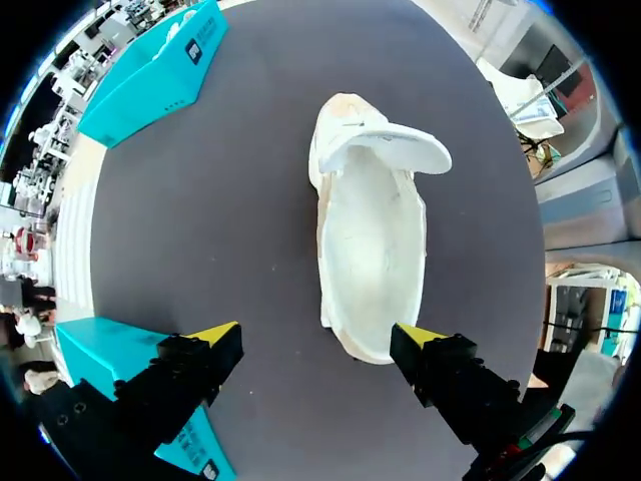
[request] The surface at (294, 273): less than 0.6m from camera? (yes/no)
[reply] yes
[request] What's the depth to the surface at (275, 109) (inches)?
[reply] 10.6in
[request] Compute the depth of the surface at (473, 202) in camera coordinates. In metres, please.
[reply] 0.242m
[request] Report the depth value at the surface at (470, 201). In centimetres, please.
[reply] 24.2cm
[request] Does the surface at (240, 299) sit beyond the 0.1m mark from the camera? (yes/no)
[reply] yes
